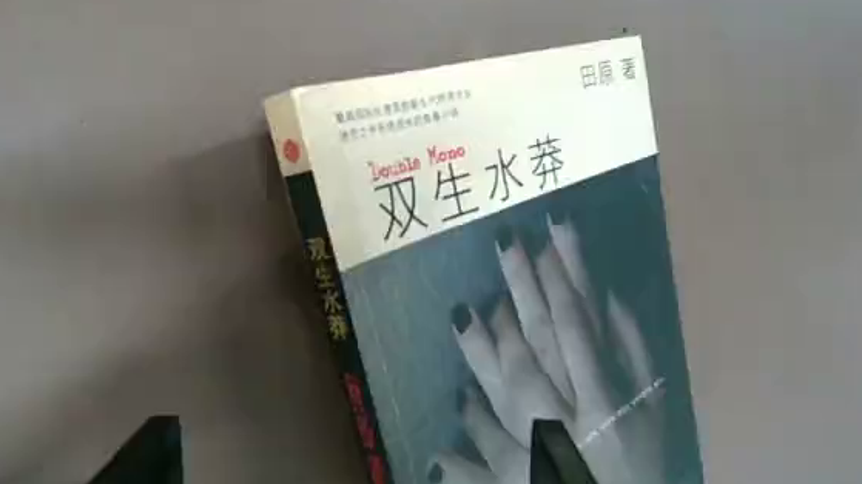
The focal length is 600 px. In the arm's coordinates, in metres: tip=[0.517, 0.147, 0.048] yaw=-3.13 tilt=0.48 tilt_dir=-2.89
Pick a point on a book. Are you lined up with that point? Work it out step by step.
Book: pixel (478, 213)
Spot straight below the gripper: (302, 382)
Gap right in the picture ≈ 0.051 m
Gap up in the picture ≈ 0.056 m
Picture right, in the arm's axes = (cos(yaw), sin(yaw)) = (cos(-3.13), sin(-3.13)) = (-1.000, -0.012)
Picture up, in the arm's axes = (-sin(yaw), cos(yaw)) = (0.012, -1.000)
Move = gap right × picture right + gap up × picture up = 0.051 × (-1.000, -0.012) + 0.056 × (0.012, -1.000) = (-0.050, -0.057) m
Target = tip + move = (0.517, 0.147) + (-0.050, -0.057) = (0.467, 0.090) m
Length of the move = √((-0.050)² + (-0.057)²) = 0.076 m
Lined up (within 0.02 m)? 0.076 ≥ 0.02, so no
